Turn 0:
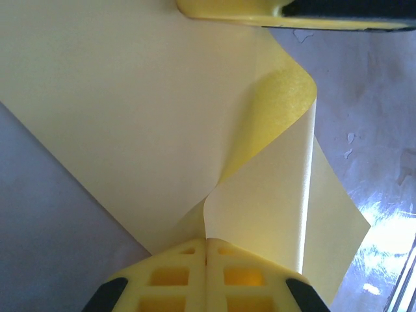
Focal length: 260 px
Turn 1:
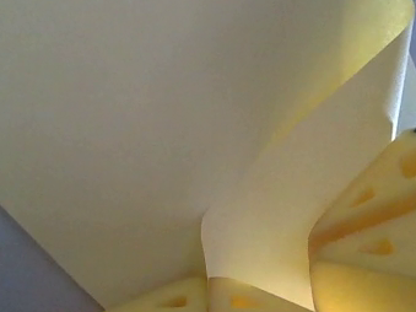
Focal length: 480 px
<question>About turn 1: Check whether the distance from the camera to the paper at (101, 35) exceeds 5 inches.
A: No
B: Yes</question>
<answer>A: No</answer>
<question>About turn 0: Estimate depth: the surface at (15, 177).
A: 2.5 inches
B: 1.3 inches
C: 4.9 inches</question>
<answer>A: 2.5 inches</answer>
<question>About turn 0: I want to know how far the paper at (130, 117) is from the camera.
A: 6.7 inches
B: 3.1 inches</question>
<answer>B: 3.1 inches</answer>
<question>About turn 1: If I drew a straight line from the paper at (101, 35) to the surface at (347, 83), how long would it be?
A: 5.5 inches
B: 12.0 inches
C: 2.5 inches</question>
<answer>C: 2.5 inches</answer>
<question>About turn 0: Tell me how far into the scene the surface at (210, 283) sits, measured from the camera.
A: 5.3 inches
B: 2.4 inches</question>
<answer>B: 2.4 inches</answer>
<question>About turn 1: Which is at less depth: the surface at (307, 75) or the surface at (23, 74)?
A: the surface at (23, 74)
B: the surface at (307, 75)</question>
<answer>A: the surface at (23, 74)</answer>
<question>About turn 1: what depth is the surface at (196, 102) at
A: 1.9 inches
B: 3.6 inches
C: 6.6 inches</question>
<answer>B: 3.6 inches</answer>
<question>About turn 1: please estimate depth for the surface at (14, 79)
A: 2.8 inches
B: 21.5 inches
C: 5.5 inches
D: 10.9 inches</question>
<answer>A: 2.8 inches</answer>
